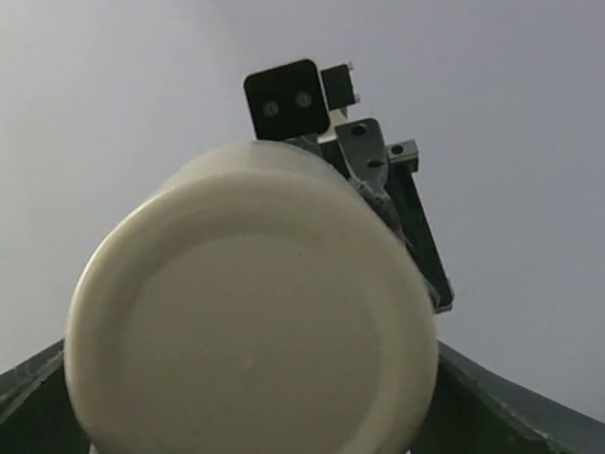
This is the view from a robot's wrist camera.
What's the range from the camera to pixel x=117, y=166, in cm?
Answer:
72.1
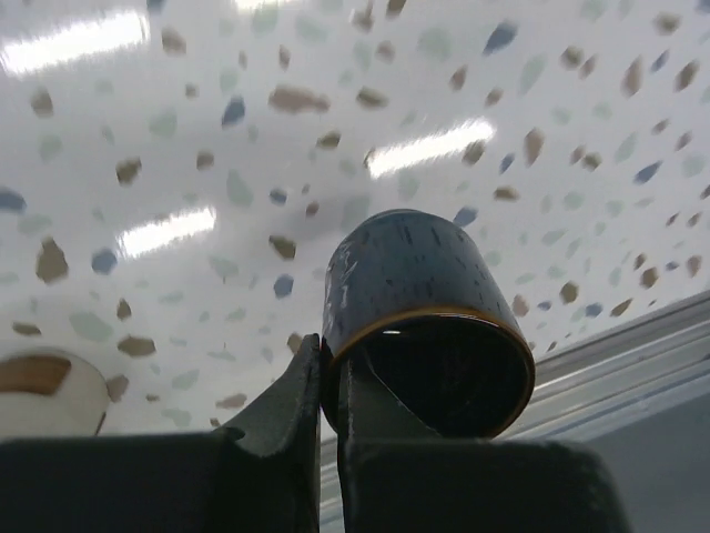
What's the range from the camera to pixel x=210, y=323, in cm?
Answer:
26.7
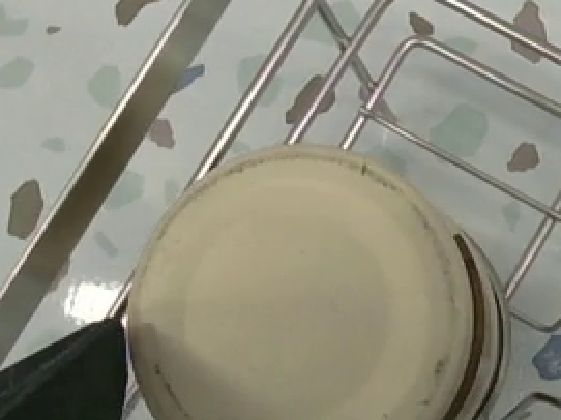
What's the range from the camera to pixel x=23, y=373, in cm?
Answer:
12.1
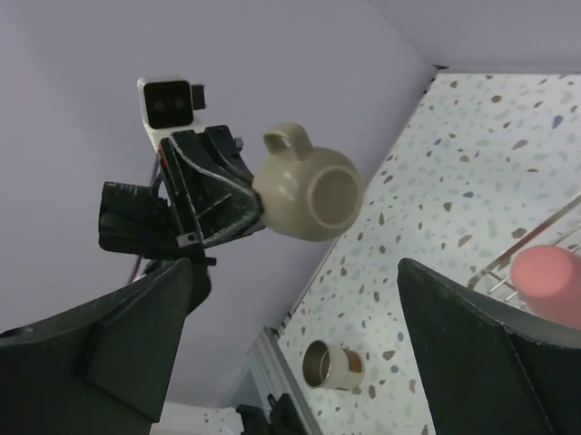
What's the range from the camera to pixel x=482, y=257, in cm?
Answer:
51.9
